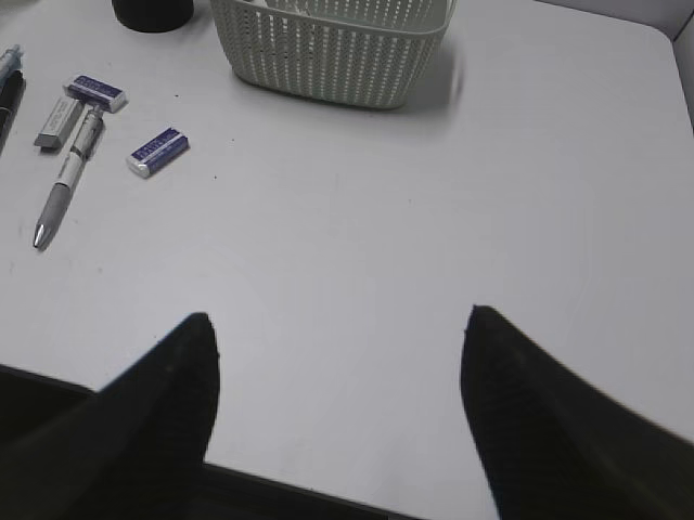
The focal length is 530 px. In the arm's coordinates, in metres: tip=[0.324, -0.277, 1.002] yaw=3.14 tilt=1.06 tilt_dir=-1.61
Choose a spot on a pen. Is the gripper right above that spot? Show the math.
Pen: at (66, 184)
Going straight down, the gripper lands at: (316, 519)
Gap right in the image ≈ -0.191 m
Gap up in the image ≈ 0.227 m
Image right, in the arm's axes = (cos(yaw), sin(yaw)) = (cos(3.14), sin(3.14)) = (-1.000, 0.002)
Image up, in the arm's axes = (-sin(yaw), cos(yaw)) = (-0.002, -1.000)
Move = gap right * image right + gap up * image up = -0.191 * (-1.000, 0.002) + 0.227 * (-0.002, -1.000) = (0.191, -0.227) m
Target = tip + move = (0.324, -0.277) + (0.191, -0.227) = (0.515, -0.504) m
Length of the move = sqrt(0.191^2 + (-0.227)^2) = 0.297 m
Lined up (within 0.02 m)? 0.297 >= 0.02, so no
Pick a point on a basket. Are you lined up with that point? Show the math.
Basket: at (337, 49)
Going straight down, the gripper lands at: (316, 519)
Gap right in the image ≈ 0.011 m
Gap up in the image ≈ 0.332 m
Image right, in the arm's axes = (cos(yaw), sin(yaw)) = (cos(3.14), sin(3.14)) = (-1.000, 0.002)
Image up, in the arm's axes = (-sin(yaw), cos(yaw)) = (-0.002, -1.000)
Move = gap right * image right + gap up * image up = 0.011 * (-1.000, 0.002) + 0.332 * (-0.002, -1.000) = (-0.012, -0.332) m
Target = tip + move = (0.324, -0.277) + (-0.012, -0.332) = (0.312, -0.609) m
Length of the move = sqrt((-0.012)^2 + (-0.332)^2) = 0.332 m
Lined up (within 0.02 m)? 0.332 >= 0.02, so no
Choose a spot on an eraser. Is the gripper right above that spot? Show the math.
Eraser: at (158, 153)
Going straight down, the gripper lands at: (316, 519)
Gap right in the image ≈ -0.129 m
Gap up in the image ≈ 0.261 m
Image right, in the arm's axes = (cos(yaw), sin(yaw)) = (cos(3.14), sin(3.14)) = (-1.000, 0.002)
Image up, in the arm's axes = (-sin(yaw), cos(yaw)) = (-0.002, -1.000)
Move = gap right * image right + gap up * image up = -0.129 * (-1.000, 0.002) + 0.261 * (-0.002, -1.000) = (0.128, -0.261) m
Target = tip + move = (0.324, -0.277) + (0.128, -0.261) = (0.452, -0.538) m
Length of the move = sqrt(0.128^2 + (-0.261)^2) = 0.291 m
Lined up (within 0.02 m)? 0.291 >= 0.02, so no
